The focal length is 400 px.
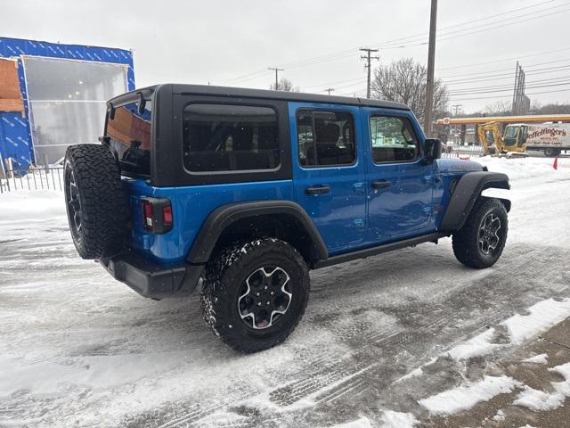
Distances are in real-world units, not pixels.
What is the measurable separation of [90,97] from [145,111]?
16.6 meters

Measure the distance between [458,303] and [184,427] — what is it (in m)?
2.80

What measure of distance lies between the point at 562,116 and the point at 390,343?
43196mm

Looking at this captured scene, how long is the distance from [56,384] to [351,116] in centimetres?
309

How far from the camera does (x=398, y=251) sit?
5.68 meters

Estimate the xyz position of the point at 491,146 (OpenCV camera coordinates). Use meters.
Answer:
(17.05, -5.56, 33.00)

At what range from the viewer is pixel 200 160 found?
9.09 ft

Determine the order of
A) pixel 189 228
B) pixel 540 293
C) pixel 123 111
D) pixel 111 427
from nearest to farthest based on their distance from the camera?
pixel 111 427
pixel 189 228
pixel 123 111
pixel 540 293

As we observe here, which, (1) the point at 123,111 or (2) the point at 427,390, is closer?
(2) the point at 427,390

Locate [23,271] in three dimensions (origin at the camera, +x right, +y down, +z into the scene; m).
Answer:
(-3.32, 0.73, 5.07)

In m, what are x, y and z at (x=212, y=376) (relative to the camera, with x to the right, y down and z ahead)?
(-0.50, 1.12, 2.76)

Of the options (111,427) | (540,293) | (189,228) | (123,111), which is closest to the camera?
(111,427)

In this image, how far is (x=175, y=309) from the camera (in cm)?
383

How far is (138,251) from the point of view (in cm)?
299

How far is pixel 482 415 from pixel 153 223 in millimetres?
2333

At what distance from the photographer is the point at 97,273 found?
4941 mm

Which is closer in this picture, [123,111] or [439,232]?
[123,111]

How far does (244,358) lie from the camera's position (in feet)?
9.80

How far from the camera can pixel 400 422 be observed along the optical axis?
2.29 meters

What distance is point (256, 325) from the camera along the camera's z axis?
9.93ft

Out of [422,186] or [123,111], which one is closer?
[123,111]

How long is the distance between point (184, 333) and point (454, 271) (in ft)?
10.7

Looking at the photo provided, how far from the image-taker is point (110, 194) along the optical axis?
278cm
